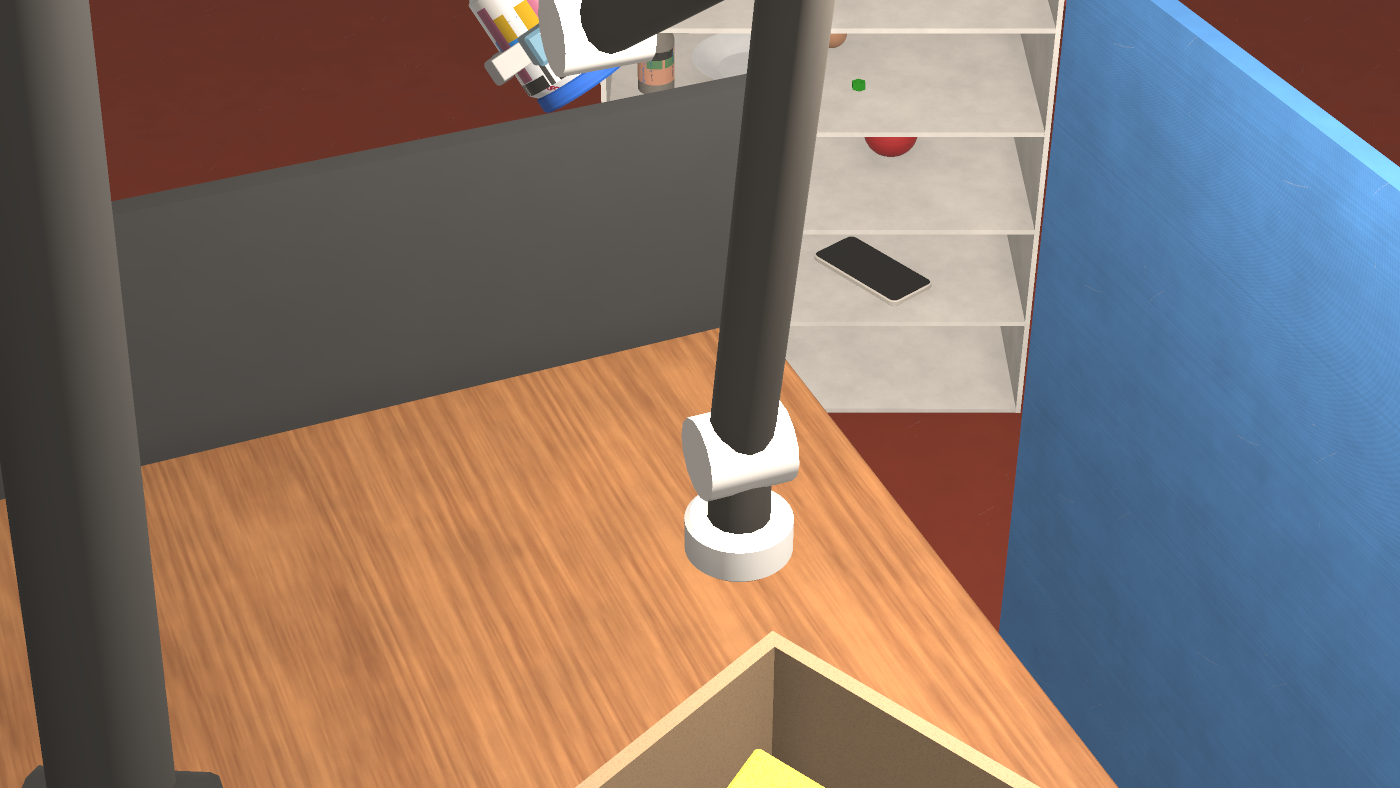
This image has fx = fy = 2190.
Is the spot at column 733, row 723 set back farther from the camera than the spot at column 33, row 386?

yes

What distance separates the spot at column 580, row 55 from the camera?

approx. 1.51 meters

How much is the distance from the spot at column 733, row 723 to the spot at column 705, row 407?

approx. 0.45 meters

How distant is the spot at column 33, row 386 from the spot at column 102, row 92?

approx. 2.69 meters

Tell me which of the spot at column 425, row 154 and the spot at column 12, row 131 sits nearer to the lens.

the spot at column 12, row 131

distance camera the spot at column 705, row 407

approx. 1.78 meters

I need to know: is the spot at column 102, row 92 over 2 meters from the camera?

yes

